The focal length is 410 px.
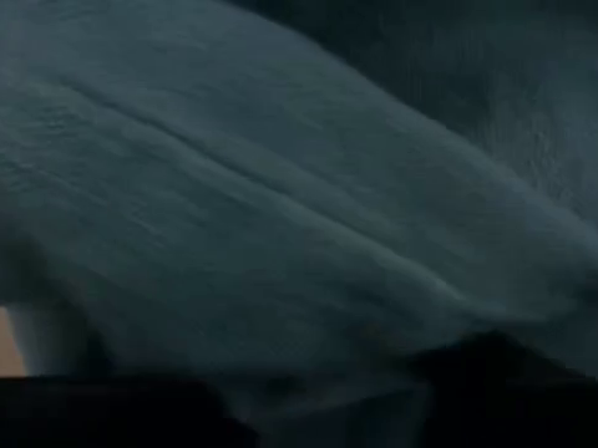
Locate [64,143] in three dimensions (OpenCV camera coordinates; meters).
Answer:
(-0.053, -0.018, 0.090)

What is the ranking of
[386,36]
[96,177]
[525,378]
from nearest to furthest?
1. [525,378]
2. [96,177]
3. [386,36]

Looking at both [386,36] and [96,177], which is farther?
[386,36]

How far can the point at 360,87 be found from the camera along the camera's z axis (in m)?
0.10

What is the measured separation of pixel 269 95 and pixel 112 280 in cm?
5.6

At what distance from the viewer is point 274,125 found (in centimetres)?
9.7

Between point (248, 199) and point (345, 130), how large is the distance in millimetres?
30

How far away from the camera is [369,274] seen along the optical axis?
0.321 ft

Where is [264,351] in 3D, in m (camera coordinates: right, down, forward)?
(-0.008, 0.030, 0.094)

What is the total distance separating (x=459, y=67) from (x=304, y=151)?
6.5 cm

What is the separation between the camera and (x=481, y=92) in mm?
128

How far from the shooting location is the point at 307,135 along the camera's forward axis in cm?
9.9

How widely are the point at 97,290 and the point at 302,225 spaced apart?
47 millimetres

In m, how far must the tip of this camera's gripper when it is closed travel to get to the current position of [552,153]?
0.09

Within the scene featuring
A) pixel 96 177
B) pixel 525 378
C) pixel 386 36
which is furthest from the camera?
pixel 386 36

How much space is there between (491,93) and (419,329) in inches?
3.23

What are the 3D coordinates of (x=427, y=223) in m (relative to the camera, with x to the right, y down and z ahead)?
(0.033, 0.000, 0.104)

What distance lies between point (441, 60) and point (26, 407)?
0.13 meters

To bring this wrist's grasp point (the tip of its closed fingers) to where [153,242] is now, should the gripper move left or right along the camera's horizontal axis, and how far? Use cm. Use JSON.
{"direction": "left", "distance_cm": 4.2}

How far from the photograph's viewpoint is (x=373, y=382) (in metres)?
0.10

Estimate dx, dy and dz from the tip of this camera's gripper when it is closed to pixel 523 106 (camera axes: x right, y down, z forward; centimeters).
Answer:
(6.3, -5.6, 1.9)

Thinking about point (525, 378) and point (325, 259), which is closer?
point (525, 378)

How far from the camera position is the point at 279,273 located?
94mm

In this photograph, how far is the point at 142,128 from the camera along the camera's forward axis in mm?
93

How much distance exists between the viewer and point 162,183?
0.308ft

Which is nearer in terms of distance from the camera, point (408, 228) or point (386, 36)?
point (408, 228)
